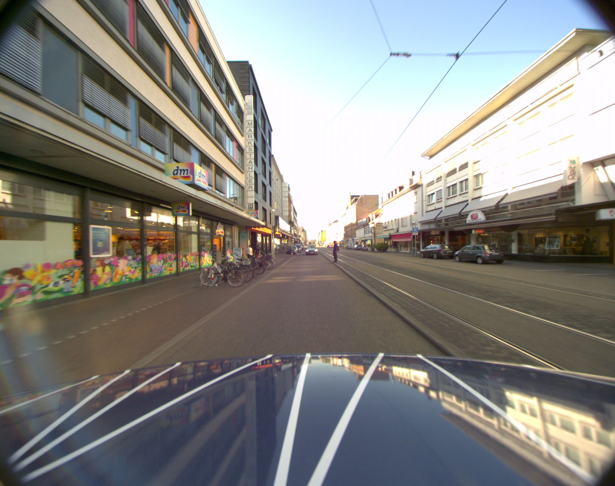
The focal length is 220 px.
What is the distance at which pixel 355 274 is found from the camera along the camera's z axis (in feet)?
36.0

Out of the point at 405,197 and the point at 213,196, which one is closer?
the point at 213,196

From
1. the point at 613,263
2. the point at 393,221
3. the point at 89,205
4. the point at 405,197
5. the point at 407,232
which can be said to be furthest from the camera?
the point at 393,221

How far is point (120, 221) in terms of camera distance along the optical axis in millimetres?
11041

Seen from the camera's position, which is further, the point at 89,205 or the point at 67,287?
the point at 89,205

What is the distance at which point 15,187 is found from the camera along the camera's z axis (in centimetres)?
471

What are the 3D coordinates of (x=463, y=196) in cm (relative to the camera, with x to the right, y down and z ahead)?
(1719, -544, 2391)

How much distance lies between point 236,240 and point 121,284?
37.2 feet

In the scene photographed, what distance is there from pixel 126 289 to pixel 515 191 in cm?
2581

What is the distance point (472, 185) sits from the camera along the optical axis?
73.4ft

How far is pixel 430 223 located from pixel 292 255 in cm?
1956

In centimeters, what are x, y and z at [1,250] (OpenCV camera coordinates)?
(-646, 11, 454)

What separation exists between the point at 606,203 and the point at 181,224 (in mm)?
25292

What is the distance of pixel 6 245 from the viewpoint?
207 inches

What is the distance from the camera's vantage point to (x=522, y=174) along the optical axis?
1745 centimetres

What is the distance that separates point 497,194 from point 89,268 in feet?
89.4

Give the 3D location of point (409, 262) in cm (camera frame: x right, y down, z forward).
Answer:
(895, 150, 1917)

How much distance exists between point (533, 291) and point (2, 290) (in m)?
13.9

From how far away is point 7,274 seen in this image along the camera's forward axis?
462cm

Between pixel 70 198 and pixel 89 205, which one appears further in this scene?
pixel 89 205

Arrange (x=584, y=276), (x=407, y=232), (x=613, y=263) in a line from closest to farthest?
(x=584, y=276), (x=613, y=263), (x=407, y=232)

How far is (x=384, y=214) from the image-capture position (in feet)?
158

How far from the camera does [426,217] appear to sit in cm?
3005
